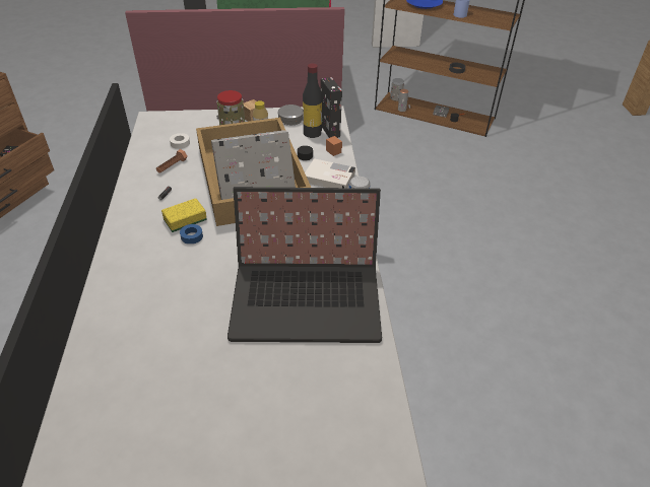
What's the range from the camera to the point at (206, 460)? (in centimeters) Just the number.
102
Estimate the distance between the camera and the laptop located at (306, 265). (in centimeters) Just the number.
137
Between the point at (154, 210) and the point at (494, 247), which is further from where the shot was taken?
point at (494, 247)
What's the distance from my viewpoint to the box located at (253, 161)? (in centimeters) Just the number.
152
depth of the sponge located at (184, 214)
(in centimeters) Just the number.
147
